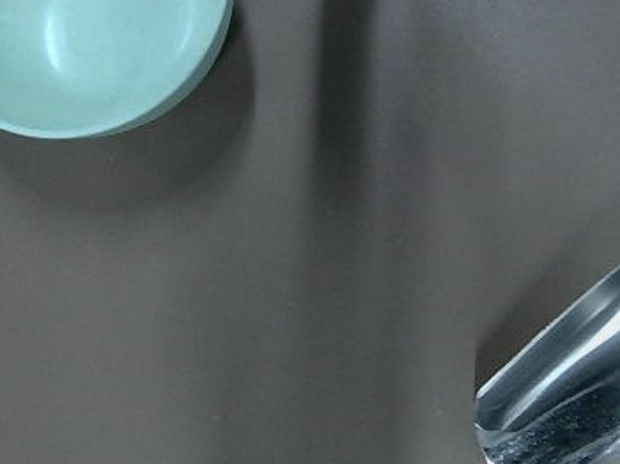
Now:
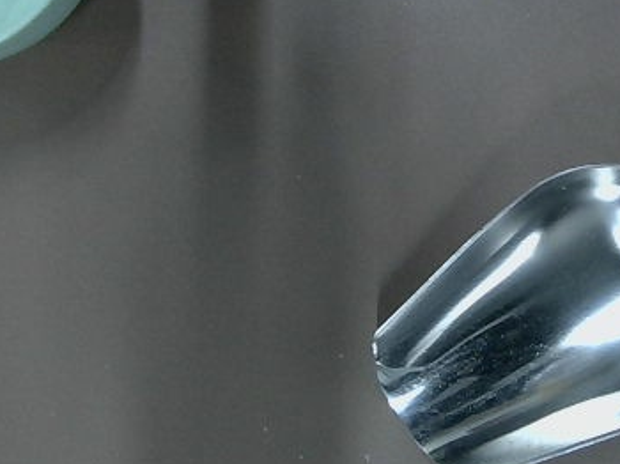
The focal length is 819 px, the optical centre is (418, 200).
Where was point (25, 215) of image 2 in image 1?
[143, 272]
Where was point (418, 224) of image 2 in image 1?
[514, 286]
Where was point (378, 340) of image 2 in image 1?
[477, 402]
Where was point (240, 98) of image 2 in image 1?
[346, 165]
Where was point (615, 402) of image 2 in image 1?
out of view
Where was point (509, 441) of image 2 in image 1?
out of view
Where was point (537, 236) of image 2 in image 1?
out of view
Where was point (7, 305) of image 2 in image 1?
[125, 358]
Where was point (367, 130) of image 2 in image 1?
[466, 196]
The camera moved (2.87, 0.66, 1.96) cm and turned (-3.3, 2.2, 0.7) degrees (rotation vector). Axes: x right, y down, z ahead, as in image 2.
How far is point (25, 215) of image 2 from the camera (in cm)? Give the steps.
Match in image 1: (143, 272)
Lens distortion: small
Without the rotation = (143, 272) rotated by (3.3, -2.2, -0.7) degrees = (109, 229)
Disparity in x = 109 − 25 = 84 px
Pixels from centre = 109 − 418 = -309 px
Depth = (focal length × move right − pixels from centre × move ahead) / disparity = (819 × 2.87 − (-309) × 1.96) / 84 = (2350.53 − (-605.64)) / 84 = 2956.17 / 84 = 35.2 cm
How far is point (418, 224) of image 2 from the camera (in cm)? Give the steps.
Match in image 1: (514, 286)
Lens distortion: small
Without the rotation = (514, 286) rotated by (3.3, -2.2, -0.7) degrees = (483, 237)
Disparity in x = 483 − 418 = 65 px
Pixels from centre = 483 − 418 = 65 px
Depth = (focal length × move right − pixels from centre × move ahead) / disparity = (819 × 2.87 − 65 × 1.96) / 65 = (2350.53 − 127.4) / 65 = 2223.13 / 65 = 34.2 cm
